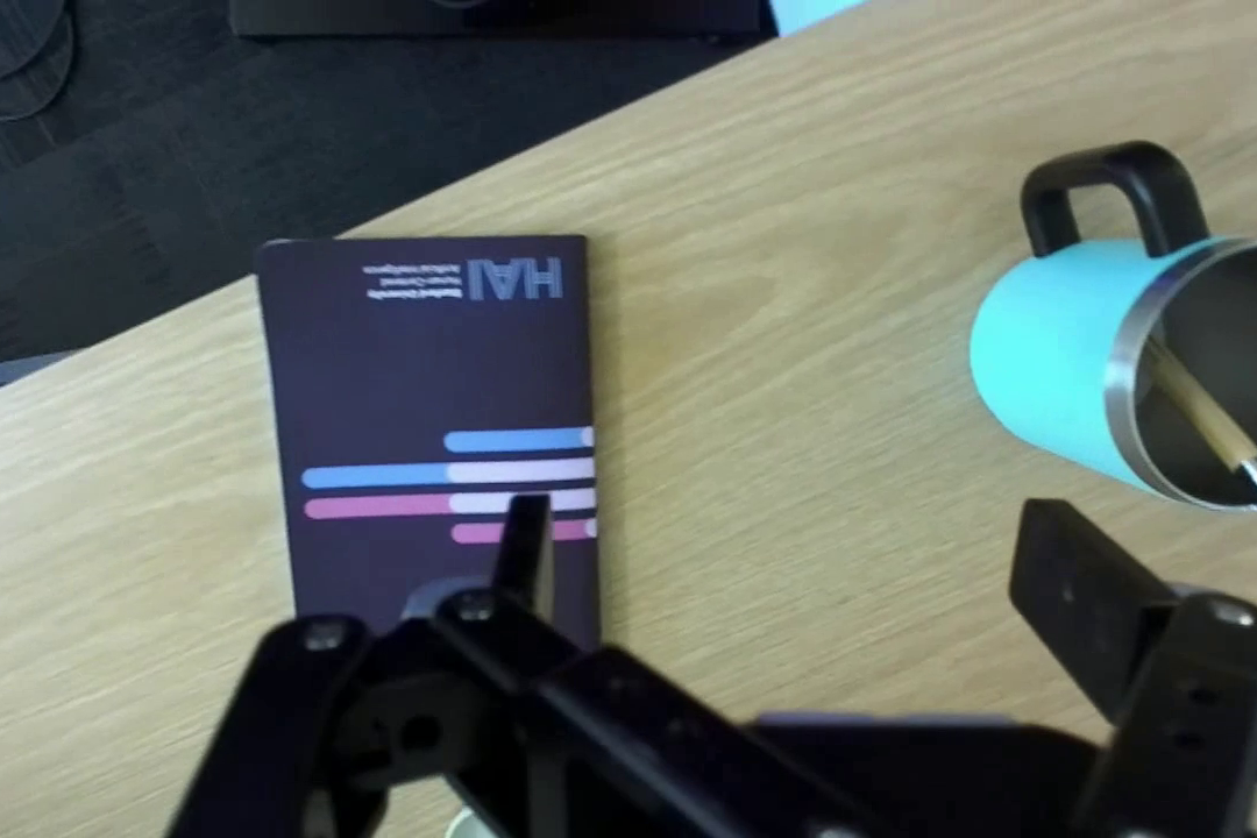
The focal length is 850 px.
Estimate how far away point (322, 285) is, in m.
0.351
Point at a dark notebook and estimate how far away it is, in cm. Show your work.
Pixel: (425, 327)
Opposite edges: (279, 449), (592, 437)
Apparent size = sqrt((592 - 279)^2 + (449 - 437)^2) = 313 px
Physical size ≈ 13.3 cm
Depth = focal length * physical size / apparent size = 850 * 13.3 / 313 = 36.1 cm
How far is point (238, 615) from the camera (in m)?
0.393
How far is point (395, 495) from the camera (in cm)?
37.3
